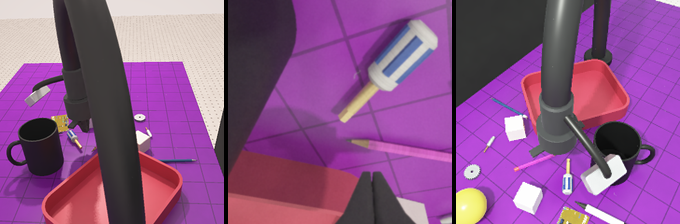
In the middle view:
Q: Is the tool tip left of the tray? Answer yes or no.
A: no
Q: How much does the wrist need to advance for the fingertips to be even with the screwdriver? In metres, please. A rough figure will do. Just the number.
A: 0.03
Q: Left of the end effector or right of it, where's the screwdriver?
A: right
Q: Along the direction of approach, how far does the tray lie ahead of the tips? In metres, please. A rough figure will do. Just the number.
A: 0.03
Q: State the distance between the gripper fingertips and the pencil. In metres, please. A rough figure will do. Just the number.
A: 0.07
